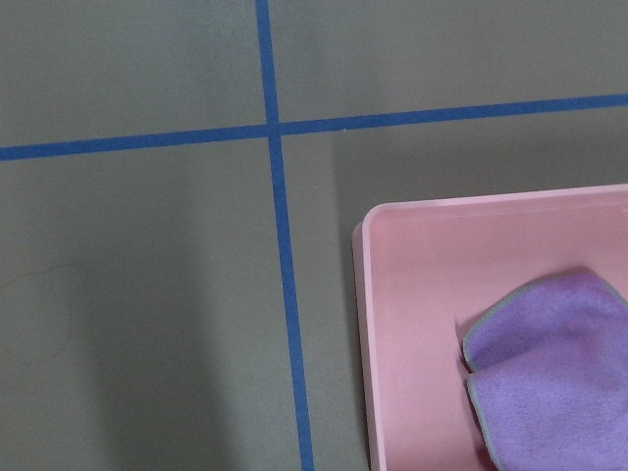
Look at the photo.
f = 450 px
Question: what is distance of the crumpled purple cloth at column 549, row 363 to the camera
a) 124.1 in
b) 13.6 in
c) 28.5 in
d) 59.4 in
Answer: b) 13.6 in

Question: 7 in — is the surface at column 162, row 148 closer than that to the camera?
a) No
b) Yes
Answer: a) No

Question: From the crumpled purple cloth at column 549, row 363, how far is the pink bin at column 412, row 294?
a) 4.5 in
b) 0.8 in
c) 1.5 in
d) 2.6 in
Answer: a) 4.5 in

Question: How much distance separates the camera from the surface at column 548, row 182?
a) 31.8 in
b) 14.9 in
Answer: b) 14.9 in

